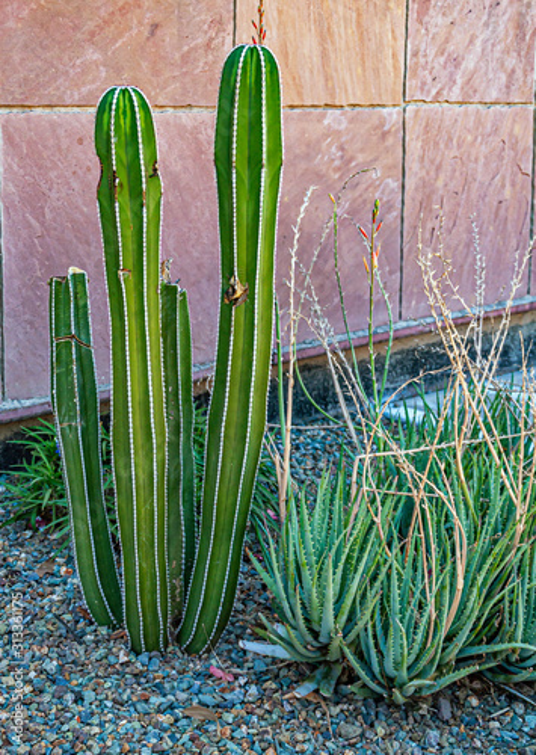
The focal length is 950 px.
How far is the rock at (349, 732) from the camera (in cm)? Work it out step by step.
Edge pixels: (336, 730), (362, 730)
Actual size ~ 6.2 cm
Apparent size = 362 - 336 = 26 px
Depth = focal length * actual size / apparent size = 950 * 6.2 / 26 = 226.5 cm
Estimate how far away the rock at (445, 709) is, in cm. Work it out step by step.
Edge pixels: (443, 696), (446, 722)
Actual size ~ 6.5 cm
Apparent size = sqrt((446 - 443)**2 + (722 - 696)**2) = 26 px
Depth = focal length * actual size / apparent size = 950 * 6.5 / 26 = 237.5 cm
